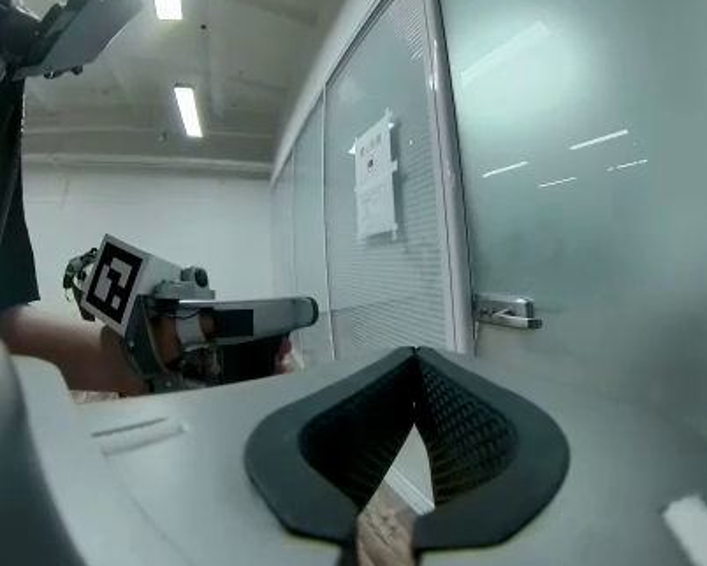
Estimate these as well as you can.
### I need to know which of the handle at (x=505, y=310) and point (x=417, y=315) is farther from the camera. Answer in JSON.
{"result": "point (x=417, y=315)"}

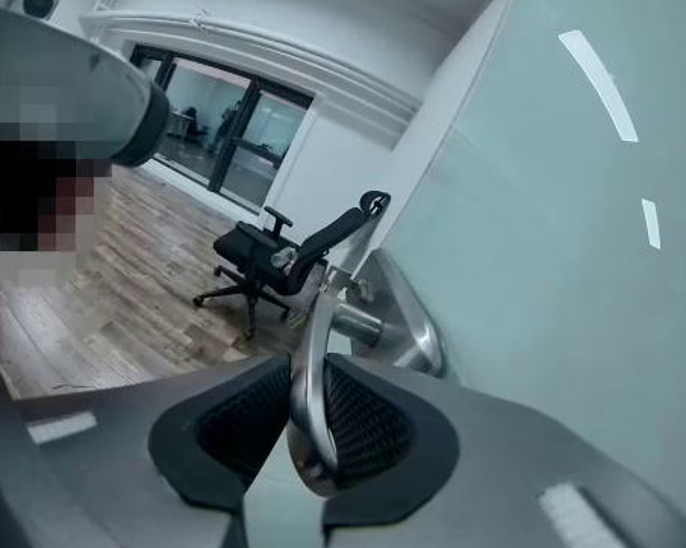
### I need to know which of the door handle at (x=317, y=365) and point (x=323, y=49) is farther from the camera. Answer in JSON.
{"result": "point (x=323, y=49)"}

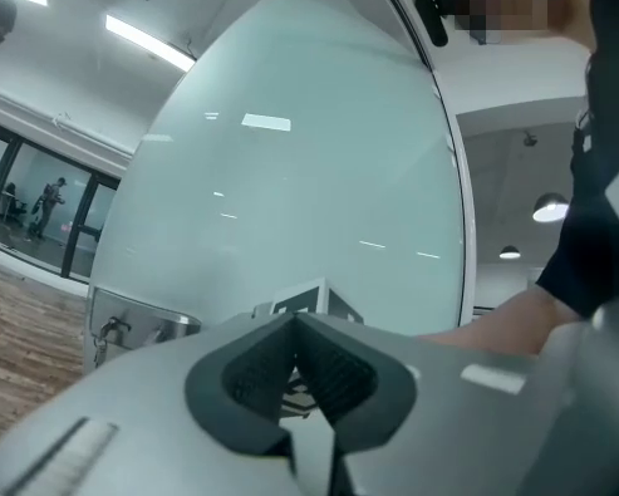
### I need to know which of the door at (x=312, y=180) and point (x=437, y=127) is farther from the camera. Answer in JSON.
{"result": "point (x=437, y=127)"}

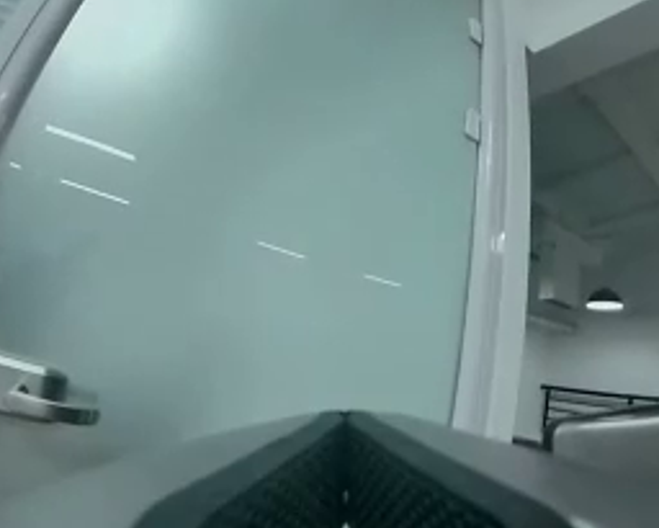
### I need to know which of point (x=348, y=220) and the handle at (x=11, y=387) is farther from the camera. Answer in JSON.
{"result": "point (x=348, y=220)"}

